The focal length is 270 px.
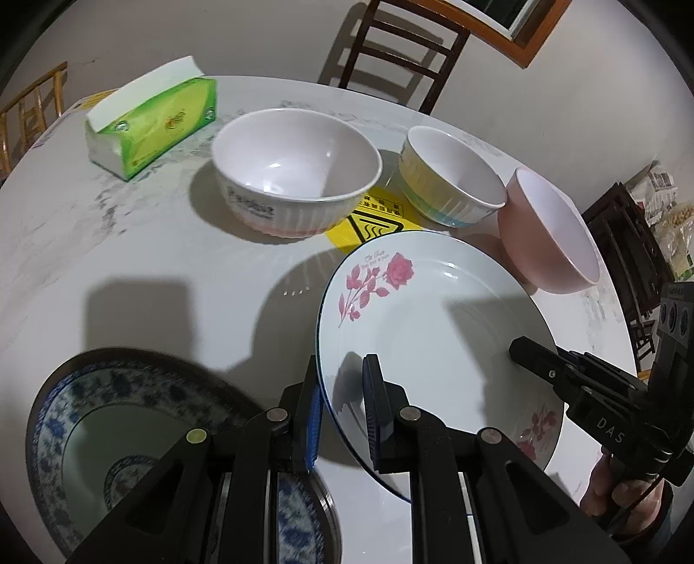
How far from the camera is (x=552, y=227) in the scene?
0.864 ft

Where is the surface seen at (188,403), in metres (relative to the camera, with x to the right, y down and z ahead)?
(-0.077, 0.054, 0.108)

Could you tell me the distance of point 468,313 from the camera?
0.17 m

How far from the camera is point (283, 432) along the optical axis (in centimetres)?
7.1

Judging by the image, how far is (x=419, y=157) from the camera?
18.8cm

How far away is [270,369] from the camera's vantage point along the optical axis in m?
0.15

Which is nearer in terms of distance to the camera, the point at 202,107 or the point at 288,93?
the point at 202,107

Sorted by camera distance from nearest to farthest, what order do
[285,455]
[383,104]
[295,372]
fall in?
[285,455] < [295,372] < [383,104]

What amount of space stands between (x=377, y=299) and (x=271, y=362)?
7.2 centimetres

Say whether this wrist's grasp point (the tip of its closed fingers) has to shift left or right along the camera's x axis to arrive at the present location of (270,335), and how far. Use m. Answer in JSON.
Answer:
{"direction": "left", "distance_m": 0.046}

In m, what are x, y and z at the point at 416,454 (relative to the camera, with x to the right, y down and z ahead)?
(0.019, 0.043, 0.061)

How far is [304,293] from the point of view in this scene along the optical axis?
0.18 metres

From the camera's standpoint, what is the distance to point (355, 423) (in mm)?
101

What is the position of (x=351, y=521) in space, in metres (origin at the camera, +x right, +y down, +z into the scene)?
(0.004, 0.136, 0.117)

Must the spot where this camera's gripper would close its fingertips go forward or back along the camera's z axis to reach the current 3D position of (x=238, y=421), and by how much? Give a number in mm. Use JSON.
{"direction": "back", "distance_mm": 22}

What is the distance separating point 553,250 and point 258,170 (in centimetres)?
25.4

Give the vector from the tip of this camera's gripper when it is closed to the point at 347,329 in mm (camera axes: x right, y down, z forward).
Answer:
(1, -17, -1)

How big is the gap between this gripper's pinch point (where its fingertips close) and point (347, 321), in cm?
2.1

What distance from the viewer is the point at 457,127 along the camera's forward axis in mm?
953

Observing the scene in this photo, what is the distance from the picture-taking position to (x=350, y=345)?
0.13 meters

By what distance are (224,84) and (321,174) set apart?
0.957 feet

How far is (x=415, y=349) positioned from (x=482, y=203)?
0.13 metres

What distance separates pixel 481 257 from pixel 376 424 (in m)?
0.15

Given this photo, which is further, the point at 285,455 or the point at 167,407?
the point at 167,407

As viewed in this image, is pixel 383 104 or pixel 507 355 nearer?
pixel 507 355

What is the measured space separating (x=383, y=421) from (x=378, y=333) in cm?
7.1

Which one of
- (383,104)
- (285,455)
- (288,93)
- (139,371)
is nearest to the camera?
(285,455)
